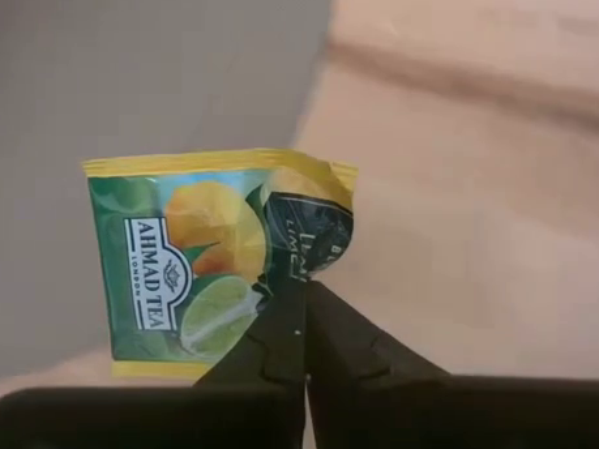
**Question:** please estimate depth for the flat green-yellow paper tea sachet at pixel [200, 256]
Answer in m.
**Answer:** About 0.110 meters from the camera.

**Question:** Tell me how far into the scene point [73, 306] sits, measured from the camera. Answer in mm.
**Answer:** Depth: 174 millimeters.

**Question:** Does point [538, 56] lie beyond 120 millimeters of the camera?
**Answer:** yes

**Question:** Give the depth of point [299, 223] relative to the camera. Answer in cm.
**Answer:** I'd say 10.9 centimeters.

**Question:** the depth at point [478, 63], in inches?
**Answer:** About 6.7 inches.

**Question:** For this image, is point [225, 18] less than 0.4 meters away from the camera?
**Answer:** yes

